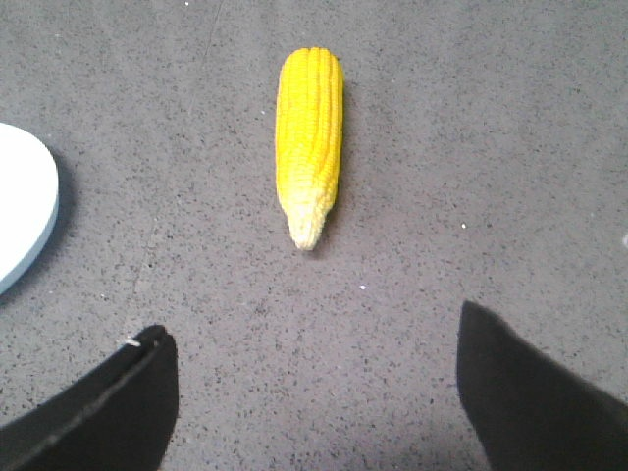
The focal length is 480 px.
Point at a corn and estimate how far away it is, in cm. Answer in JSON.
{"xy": [308, 132], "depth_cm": 33.5}
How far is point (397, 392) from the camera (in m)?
0.274
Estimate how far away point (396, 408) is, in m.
0.269
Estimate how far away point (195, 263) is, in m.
0.327
